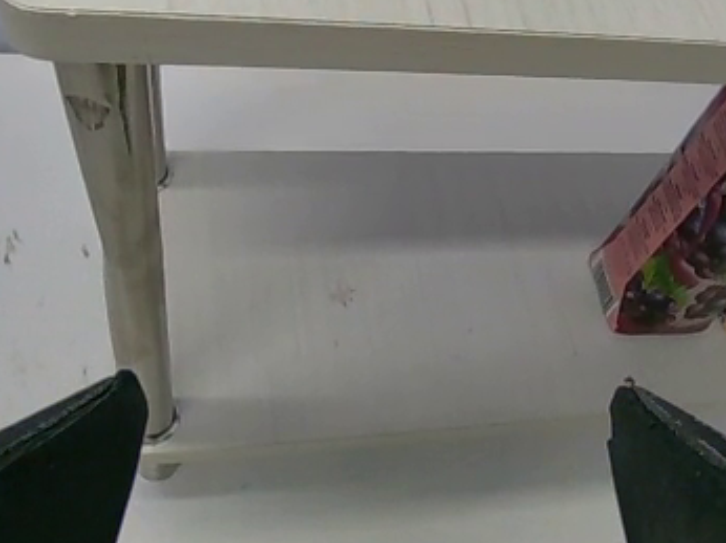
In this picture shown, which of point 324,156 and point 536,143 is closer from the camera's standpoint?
point 324,156

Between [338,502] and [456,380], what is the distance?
103 mm

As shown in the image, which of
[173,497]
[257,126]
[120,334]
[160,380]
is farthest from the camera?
[257,126]

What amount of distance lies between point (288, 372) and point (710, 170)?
0.245m

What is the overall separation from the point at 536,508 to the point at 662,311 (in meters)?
0.145

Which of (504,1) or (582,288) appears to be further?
(582,288)

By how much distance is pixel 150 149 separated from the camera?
0.826ft

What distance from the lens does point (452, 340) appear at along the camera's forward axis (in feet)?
1.587

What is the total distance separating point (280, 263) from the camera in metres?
0.493

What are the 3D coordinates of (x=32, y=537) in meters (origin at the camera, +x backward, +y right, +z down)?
(-0.108, -0.043, 0.035)

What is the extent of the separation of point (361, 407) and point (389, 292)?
0.077m

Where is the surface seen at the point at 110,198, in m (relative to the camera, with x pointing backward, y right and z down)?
(-0.258, -0.077, -0.022)

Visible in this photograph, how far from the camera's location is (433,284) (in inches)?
19.79

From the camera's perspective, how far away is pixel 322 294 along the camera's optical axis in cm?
48.6

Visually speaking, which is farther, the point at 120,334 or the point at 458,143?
the point at 458,143

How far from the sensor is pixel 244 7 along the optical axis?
196 mm

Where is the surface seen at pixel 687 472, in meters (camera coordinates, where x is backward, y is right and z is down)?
(-0.107, 0.044, 0.027)

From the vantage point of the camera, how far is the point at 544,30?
21.0cm

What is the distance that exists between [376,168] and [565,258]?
0.137 meters

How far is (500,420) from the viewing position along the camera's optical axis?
0.461m

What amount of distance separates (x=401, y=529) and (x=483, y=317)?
0.447 feet

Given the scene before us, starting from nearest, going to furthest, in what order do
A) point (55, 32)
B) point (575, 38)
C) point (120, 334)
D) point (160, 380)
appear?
point (55, 32)
point (575, 38)
point (120, 334)
point (160, 380)

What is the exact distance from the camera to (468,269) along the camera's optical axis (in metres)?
0.513
